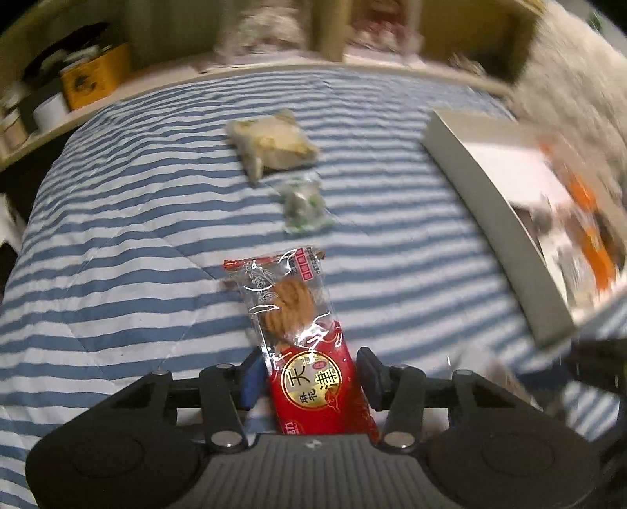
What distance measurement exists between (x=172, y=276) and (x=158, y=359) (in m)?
0.059

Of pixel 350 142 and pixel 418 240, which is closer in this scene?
pixel 418 240

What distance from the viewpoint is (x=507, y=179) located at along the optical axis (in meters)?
0.298

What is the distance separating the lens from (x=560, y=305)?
17.0cm

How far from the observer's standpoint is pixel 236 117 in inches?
11.49

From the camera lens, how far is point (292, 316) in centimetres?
15.3

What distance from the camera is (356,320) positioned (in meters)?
0.192

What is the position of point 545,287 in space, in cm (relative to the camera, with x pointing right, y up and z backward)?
(19.1, -0.2, -18.5)

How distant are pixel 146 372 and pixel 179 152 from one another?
0.687 feet

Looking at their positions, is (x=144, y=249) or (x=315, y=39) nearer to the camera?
(x=144, y=249)

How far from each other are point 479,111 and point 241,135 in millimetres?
410

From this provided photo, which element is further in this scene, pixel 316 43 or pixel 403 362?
pixel 316 43

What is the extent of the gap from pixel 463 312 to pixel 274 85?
373 mm

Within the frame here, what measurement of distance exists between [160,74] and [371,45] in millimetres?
408

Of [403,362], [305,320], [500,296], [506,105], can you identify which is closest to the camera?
[305,320]

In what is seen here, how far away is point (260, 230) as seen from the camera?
8.49 inches

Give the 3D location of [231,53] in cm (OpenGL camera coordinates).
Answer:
(-13.8, 39.6, -36.8)

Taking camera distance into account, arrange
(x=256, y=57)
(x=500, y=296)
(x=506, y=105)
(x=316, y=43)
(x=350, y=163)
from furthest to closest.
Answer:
1. (x=506, y=105)
2. (x=316, y=43)
3. (x=256, y=57)
4. (x=350, y=163)
5. (x=500, y=296)

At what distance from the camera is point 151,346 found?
160mm

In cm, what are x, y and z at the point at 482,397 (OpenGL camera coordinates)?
(5.2, -3.4, -7.5)

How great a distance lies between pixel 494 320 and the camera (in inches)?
8.17

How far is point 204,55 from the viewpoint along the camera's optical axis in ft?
1.457

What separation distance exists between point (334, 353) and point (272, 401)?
43 mm
